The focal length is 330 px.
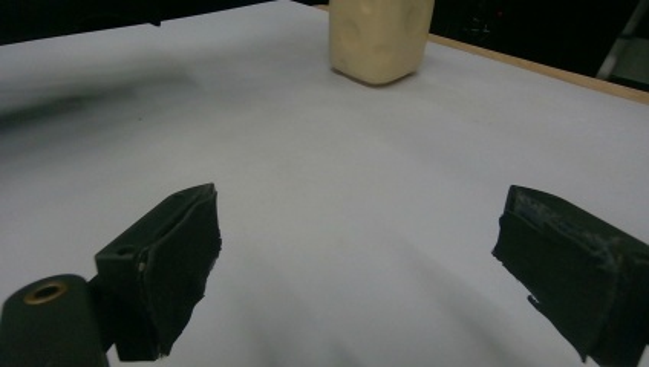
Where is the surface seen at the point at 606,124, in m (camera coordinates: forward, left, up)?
(0.292, -0.250, 0.052)

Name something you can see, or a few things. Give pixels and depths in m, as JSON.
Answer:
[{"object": "cup", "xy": [378, 34], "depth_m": 0.304}]

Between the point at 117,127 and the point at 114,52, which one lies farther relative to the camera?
the point at 114,52

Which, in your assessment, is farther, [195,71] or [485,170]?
[195,71]

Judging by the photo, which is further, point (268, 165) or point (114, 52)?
point (114, 52)

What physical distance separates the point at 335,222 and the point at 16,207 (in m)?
0.200

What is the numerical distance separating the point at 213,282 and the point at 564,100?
360 mm

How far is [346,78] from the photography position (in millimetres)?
359

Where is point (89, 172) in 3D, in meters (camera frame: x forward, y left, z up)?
(0.234, 0.166, 0.008)

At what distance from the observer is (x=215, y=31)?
1.578ft

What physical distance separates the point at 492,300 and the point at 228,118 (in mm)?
239

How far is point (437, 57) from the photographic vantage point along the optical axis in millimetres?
412

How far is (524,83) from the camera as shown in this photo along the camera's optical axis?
35.7cm

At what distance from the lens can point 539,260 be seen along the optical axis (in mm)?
79

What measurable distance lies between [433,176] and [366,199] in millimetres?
55

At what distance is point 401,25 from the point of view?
304 millimetres

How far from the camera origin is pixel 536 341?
0.146 m

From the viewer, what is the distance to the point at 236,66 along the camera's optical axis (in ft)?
1.252
